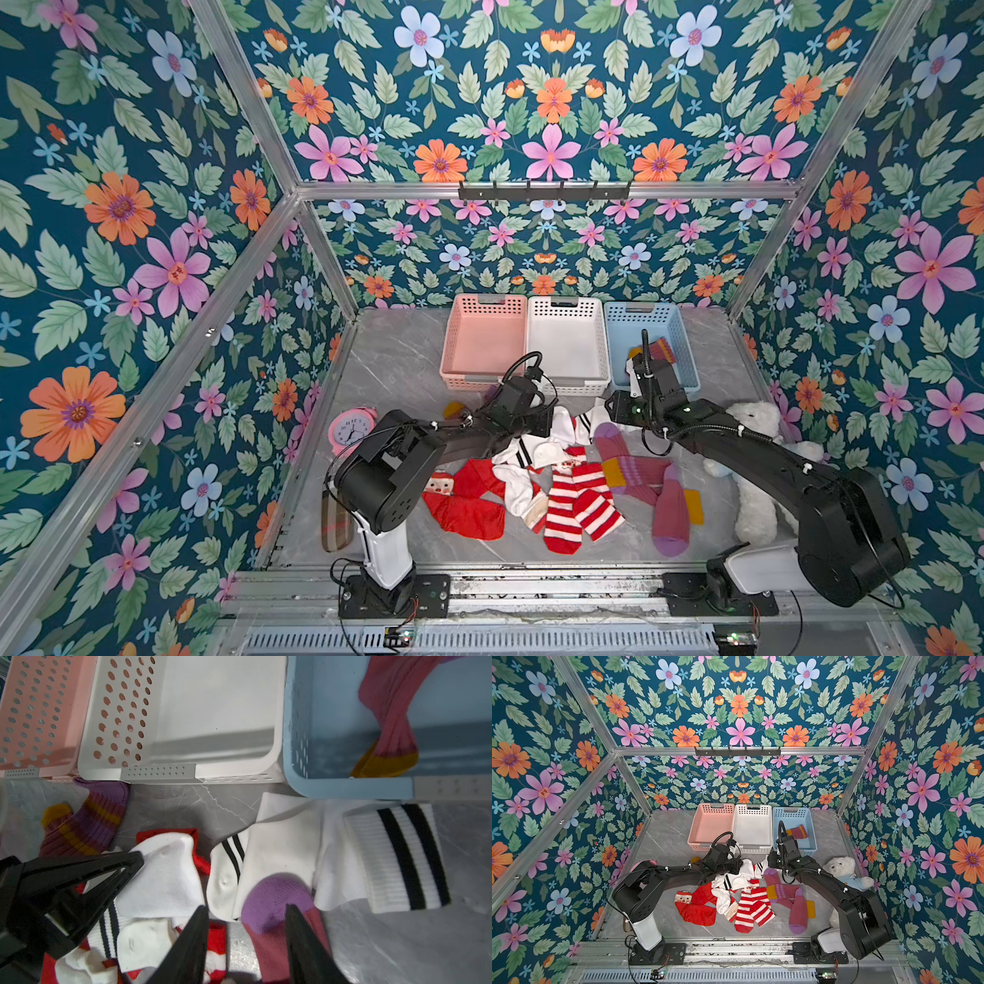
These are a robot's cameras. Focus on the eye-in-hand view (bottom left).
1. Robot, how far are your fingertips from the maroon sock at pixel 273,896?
Measured at the fingertips, my distance to the maroon sock at pixel 273,896 is 86 mm.
